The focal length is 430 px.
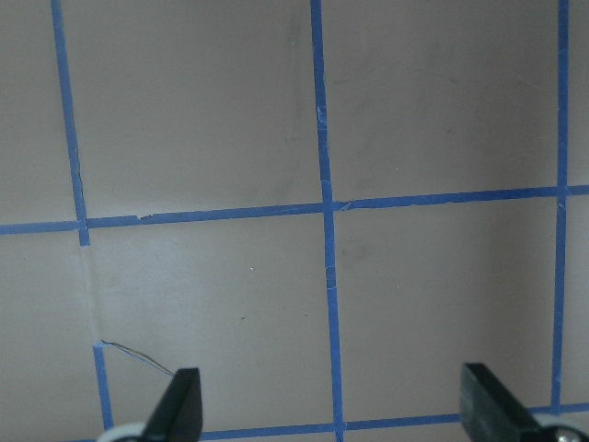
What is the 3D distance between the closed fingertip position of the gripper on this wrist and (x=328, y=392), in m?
0.32

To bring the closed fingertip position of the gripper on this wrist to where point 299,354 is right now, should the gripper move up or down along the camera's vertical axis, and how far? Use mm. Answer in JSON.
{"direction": "down", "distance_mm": 82}

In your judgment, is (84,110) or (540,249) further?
(540,249)

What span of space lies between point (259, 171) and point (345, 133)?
93 mm

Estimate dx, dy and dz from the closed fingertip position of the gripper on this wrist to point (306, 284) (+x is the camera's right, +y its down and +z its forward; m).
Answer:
(-0.002, 0.007, 0.279)

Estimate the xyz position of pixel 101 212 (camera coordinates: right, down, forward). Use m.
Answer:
(-0.193, -0.009, 0.424)

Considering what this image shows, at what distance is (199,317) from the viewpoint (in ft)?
1.45

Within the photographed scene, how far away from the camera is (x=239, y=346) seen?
447mm

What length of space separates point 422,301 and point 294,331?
136 mm

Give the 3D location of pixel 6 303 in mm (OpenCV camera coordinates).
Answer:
(-296, 84, 435)

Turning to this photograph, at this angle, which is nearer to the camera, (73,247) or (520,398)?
(73,247)

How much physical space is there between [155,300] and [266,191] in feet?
0.52

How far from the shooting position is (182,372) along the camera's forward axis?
0.464ft

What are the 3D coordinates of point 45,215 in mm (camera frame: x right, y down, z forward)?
(-249, -6, 423)

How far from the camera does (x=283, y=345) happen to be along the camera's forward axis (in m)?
0.45

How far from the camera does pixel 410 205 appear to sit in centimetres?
43.0

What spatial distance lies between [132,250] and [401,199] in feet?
0.90

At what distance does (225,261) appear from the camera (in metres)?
0.43

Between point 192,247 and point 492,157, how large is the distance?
12.31 inches

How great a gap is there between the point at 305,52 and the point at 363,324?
278mm

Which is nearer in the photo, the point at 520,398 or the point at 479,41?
the point at 479,41

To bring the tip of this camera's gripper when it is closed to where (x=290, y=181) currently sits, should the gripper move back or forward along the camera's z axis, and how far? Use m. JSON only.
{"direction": "forward", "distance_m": 0.264}

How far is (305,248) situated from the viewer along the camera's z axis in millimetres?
434

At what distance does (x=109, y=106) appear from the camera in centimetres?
41.0

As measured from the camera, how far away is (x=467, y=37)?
40.9 cm
